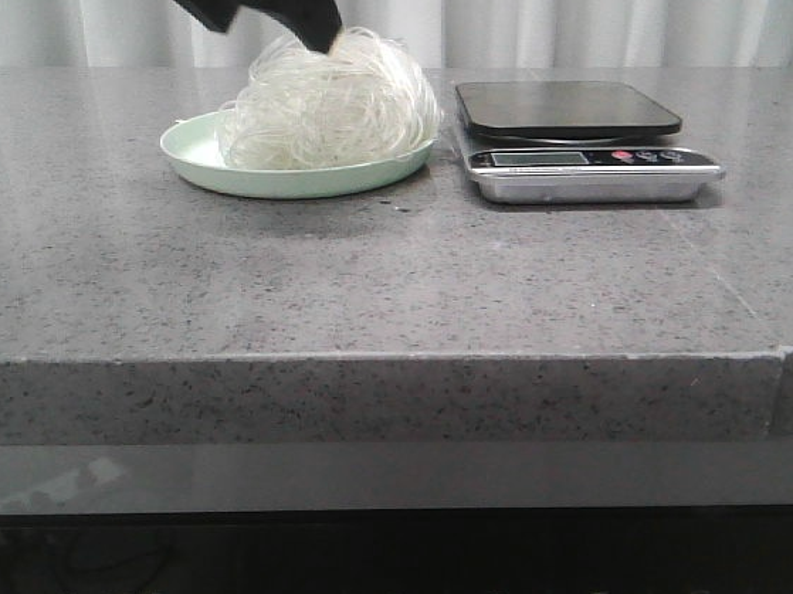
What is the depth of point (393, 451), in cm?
29.7
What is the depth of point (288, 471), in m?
0.30
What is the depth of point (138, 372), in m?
0.26
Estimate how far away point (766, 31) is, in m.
0.83
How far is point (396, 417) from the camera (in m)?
0.27
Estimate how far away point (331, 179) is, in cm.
39.8
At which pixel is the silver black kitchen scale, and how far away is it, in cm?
(572, 142), 43.2 cm
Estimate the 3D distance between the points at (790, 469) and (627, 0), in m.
0.68
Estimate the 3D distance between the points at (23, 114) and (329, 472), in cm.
78.3
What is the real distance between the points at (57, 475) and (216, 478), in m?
0.07
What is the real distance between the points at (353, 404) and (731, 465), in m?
0.17
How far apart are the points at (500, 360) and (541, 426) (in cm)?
3.4
